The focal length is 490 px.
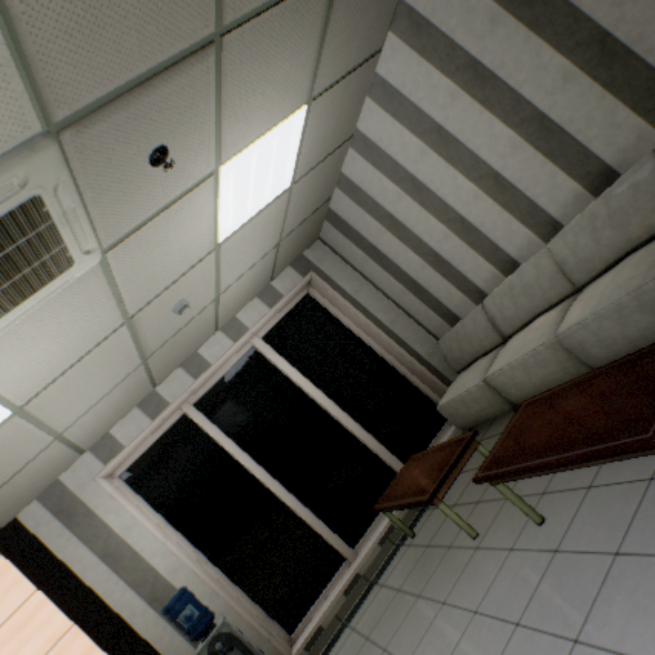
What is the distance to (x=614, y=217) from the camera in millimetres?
3813

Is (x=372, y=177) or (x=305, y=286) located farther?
(x=305, y=286)

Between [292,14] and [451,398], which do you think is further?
[451,398]

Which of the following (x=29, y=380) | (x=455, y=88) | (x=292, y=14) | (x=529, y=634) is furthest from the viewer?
(x=455, y=88)

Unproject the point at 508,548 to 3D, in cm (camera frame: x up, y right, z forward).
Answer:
(-159, 130, 342)

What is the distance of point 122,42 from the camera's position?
216cm

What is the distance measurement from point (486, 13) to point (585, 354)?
269cm

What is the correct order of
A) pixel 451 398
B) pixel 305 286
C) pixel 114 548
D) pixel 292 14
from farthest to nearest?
pixel 305 286 > pixel 451 398 > pixel 114 548 > pixel 292 14

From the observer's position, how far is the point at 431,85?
430 centimetres

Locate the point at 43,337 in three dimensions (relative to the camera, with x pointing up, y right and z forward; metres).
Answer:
(-0.07, -1.81, 3.18)

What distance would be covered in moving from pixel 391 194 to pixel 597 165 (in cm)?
218

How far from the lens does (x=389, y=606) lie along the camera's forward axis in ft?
14.4

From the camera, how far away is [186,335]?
536cm

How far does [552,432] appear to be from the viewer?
2.86 metres

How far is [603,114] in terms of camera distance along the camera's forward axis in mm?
3556

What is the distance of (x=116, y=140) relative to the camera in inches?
99.3

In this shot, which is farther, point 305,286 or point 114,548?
point 305,286

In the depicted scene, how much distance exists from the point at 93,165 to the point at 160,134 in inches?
17.2

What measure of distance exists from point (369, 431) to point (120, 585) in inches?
128

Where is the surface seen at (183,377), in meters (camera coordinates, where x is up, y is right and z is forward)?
(-0.61, -1.71, 5.88)

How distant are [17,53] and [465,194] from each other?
12.7 feet

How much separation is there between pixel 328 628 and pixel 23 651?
2.94 m

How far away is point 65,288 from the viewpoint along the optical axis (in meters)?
3.01
